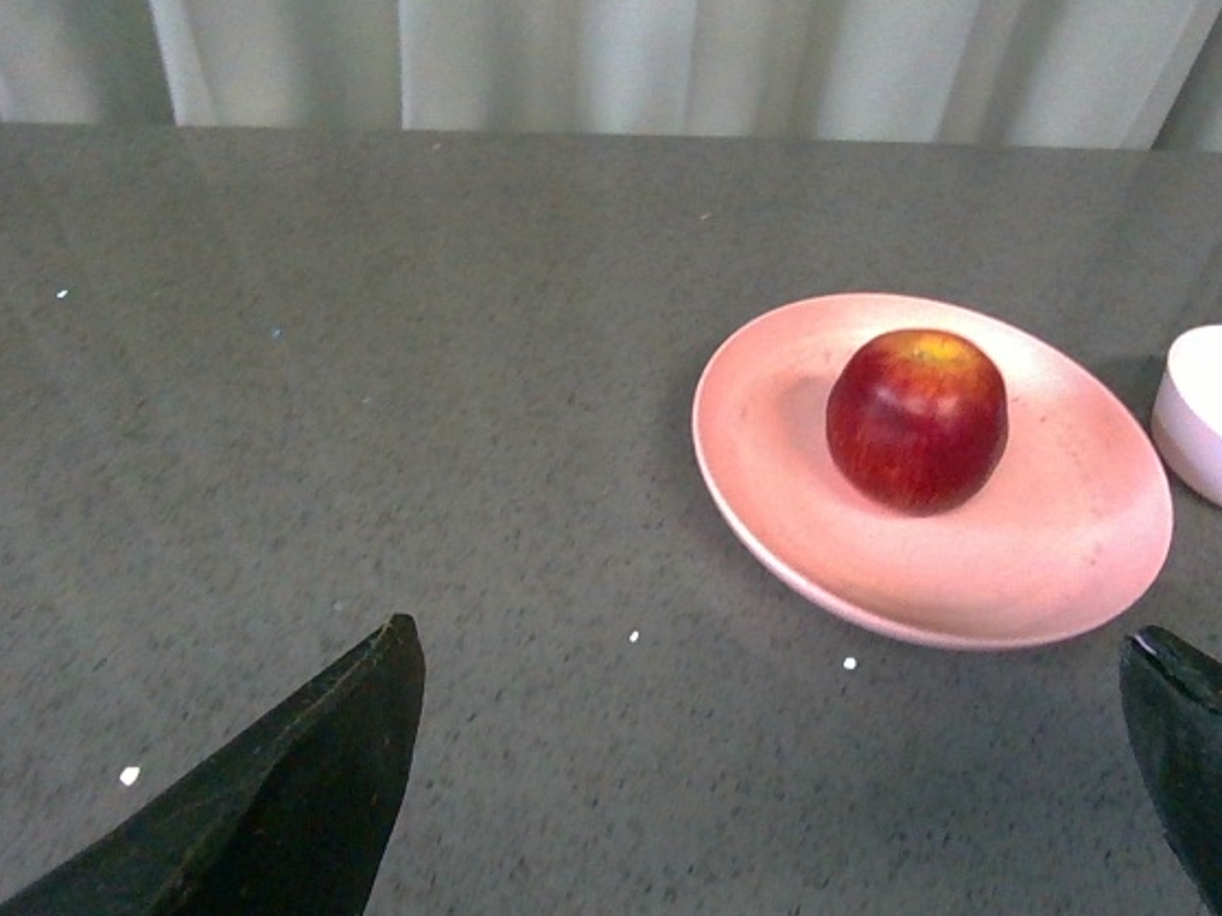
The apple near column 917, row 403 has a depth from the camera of 36.4cm.
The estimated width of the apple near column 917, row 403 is 7.6cm.
